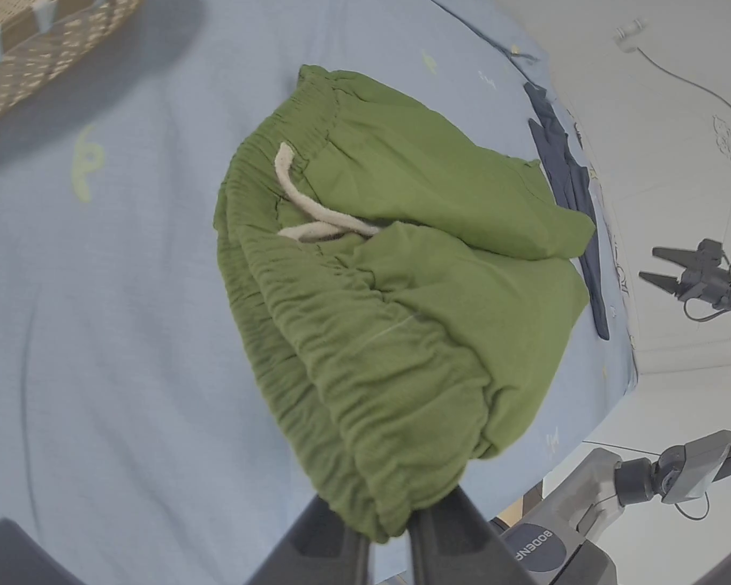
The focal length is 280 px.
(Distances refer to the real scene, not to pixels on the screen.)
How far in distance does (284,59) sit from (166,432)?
0.912 ft

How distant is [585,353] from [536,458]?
0.827 feet

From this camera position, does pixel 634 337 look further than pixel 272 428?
Yes

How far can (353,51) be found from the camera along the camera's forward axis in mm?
241

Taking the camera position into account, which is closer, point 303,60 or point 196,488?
point 196,488

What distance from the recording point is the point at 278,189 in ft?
0.44

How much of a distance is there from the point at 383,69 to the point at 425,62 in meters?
0.11

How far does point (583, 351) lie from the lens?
39.7cm

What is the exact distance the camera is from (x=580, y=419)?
13.81 inches

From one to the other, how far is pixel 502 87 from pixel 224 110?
0.58 meters

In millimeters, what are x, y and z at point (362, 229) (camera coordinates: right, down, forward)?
(-2, -34, 147)

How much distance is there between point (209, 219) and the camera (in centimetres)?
14.5

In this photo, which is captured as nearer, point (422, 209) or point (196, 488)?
point (196, 488)

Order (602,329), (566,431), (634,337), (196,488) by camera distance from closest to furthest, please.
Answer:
(196,488) < (566,431) < (602,329) < (634,337)

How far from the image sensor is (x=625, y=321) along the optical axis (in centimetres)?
65.8

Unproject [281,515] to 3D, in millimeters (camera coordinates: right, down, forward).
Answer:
(-49, 123, 124)

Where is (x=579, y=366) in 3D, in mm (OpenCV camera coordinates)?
(358, 122, 375)

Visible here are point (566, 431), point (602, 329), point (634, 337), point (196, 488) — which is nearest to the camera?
point (196, 488)

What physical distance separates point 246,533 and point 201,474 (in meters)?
0.04

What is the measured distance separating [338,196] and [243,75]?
0.14 meters

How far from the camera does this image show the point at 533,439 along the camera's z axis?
0.26 m

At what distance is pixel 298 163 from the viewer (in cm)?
14.4

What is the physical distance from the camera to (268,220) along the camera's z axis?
12.7 centimetres
